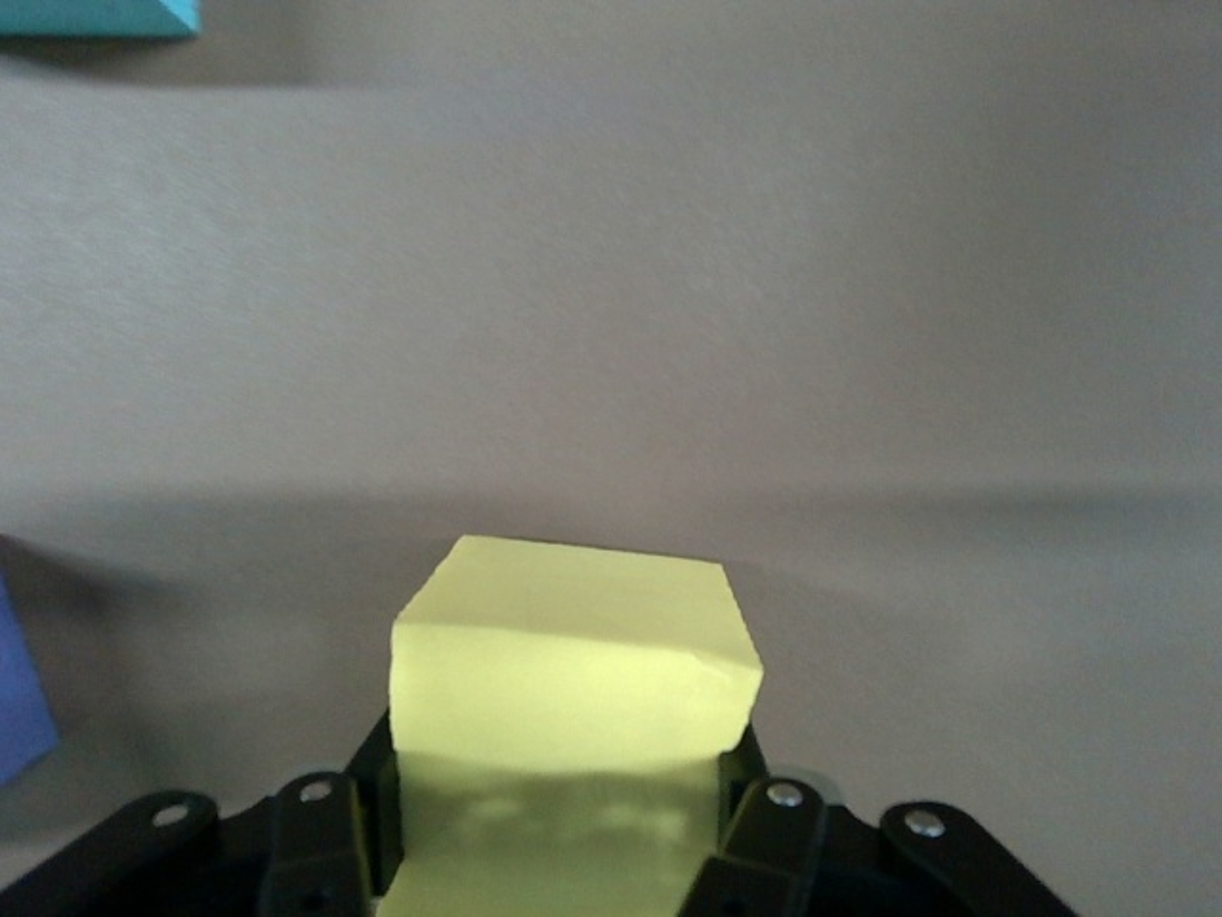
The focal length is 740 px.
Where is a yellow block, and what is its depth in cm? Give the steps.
Location: (575, 686)
Edges: (392, 725), (735, 739)
Span in the image = √((735 - 392)² + (739 - 725)²) = 343 px
Physical span ≈ 6.0 cm
Depth = focal length × physical span / span in the image = 740 × 6.0 / 343 = 12.9 cm
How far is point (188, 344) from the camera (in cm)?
17.8
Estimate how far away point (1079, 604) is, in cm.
19.8
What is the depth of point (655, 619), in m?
0.14
